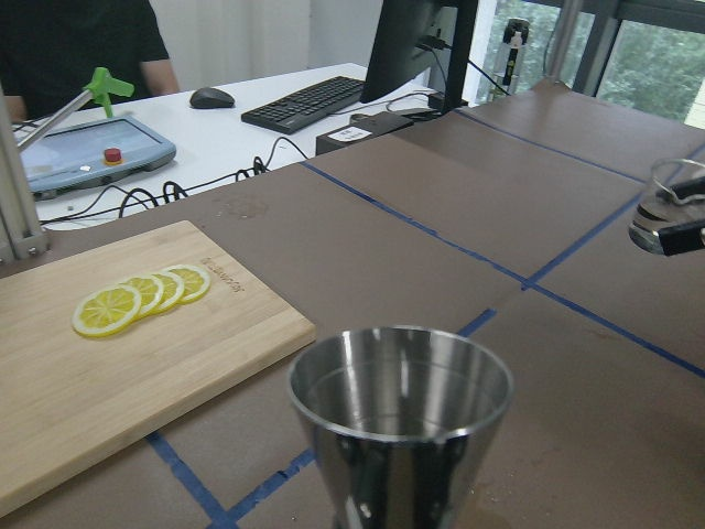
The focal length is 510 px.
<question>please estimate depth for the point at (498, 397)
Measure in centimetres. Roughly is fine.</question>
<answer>12 cm</answer>
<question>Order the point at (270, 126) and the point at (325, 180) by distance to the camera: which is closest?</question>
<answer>the point at (325, 180)</answer>
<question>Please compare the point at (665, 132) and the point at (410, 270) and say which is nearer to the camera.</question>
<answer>the point at (410, 270)</answer>
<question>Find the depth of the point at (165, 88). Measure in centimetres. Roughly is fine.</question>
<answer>141 cm</answer>
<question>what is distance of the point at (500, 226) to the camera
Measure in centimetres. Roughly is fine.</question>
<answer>67 cm</answer>
